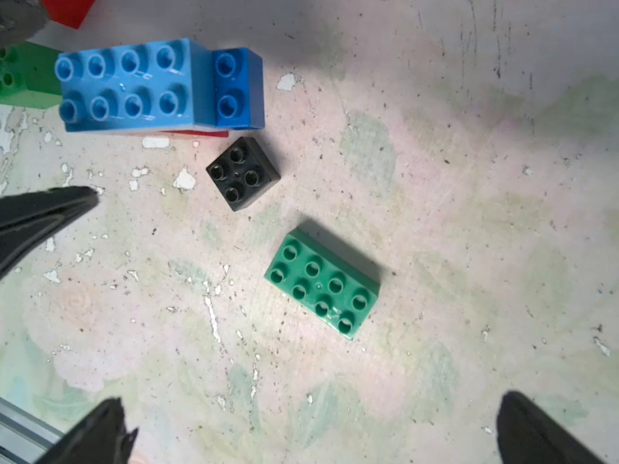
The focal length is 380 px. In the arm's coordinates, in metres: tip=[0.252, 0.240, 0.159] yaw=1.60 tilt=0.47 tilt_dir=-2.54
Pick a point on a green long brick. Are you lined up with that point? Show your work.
Green long brick: at (320, 292)
Where the gripper would land: (366, 263)
Offset right in the picture ≈ -0.025 m
Offset up in the picture ≈ -0.013 m
Picture right, in the arm's axes = (cos(yaw), sin(yaw)) = (cos(1.60), sin(1.60)) = (-0.029, 1.000)
Picture up, in the arm's axes = (-sin(yaw), cos(yaw)) = (-1.000, -0.029)
Move = offset right × picture right + offset up × picture up = -0.025 × (-0.029, 1.000) + (-0.013) × (-1.000, -0.029) = (0.014, -0.025) m
Goal = tip + move = (0.252, 0.240) + (0.014, -0.025) = (0.266, 0.215) m
Distance to move = √(0.014² + (-0.025)²) = 0.029 m
Lined up (within 0.02 m)? 0.029 ≥ 0.02, so no
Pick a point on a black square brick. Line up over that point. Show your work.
Black square brick: at (241, 172)
Where the gripper would land: (366, 263)
Offset right in the picture ≈ -0.074 m
Offset up in the picture ≈ 0.053 m
Picture right, in the arm's axes = (cos(yaw), sin(yaw)) = (cos(1.60), sin(1.60)) = (-0.029, 1.000)
Picture up, in the arm's axes = (-sin(yaw), cos(yaw)) = (-1.000, -0.029)
Move = offset right × picture right + offset up × picture up = -0.074 × (-0.029, 1.000) + 0.053 × (-1.000, -0.029) = (-0.051, -0.076) m
Goal = tip + move = (0.252, 0.240) + (-0.051, -0.076) = (0.201, 0.164) m
Distance to move = √((-0.051)² + (-0.076)²) = 0.092 m
Lined up to begin with (within 0.02 m)? 0.092 ≥ 0.02, so no
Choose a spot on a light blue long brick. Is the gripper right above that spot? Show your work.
Light blue long brick: at (130, 85)
Where the gripper would land: (366, 263)
Offset right in the picture ≈ -0.086 m
Offset up in the picture ≈ 0.088 m
Picture right, in the arm's axes = (cos(yaw), sin(yaw)) = (cos(1.60), sin(1.60)) = (-0.029, 1.000)
Picture up, in the arm's axes = (-sin(yaw), cos(yaw)) = (-1.000, -0.029)
Move = offset right × picture right + offset up × picture up = -0.086 × (-0.029, 1.000) + 0.088 × (-1.000, -0.029) = (-0.086, -0.089) m
Goal = tip + move = (0.252, 0.240) + (-0.086, -0.089) = (0.166, 0.151) m
Distance to move = √((-0.086)² + (-0.089)²) = 0.124 m
Lined up (within 0.02 m)? 0.124 ≥ 0.02, so no
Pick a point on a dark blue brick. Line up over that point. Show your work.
Dark blue brick: at (237, 85)
Where the gripper would land: (366, 263)
Offset right in the picture ≈ -0.048 m
Offset up in the picture ≈ 0.089 m
Picture right, in the arm's axes = (cos(yaw), sin(yaw)) = (cos(1.60), sin(1.60)) = (-0.029, 1.000)
Picture up, in the arm's axes = (-sin(yaw), cos(yaw)) = (-1.000, -0.029)
Move = offset right × picture right + offset up × picture up = -0.048 × (-0.029, 1.000) + 0.089 × (-1.000, -0.029) = (-0.088, -0.051) m
Goal = tip + move = (0.252, 0.240) + (-0.088, -0.051) = (0.164, 0.189) m
Distance to move = √((-0.088)² + (-0.051)²) = 0.102 m
Lined up to begin with (within 0.02 m)? 0.102 ≥ 0.02, so no
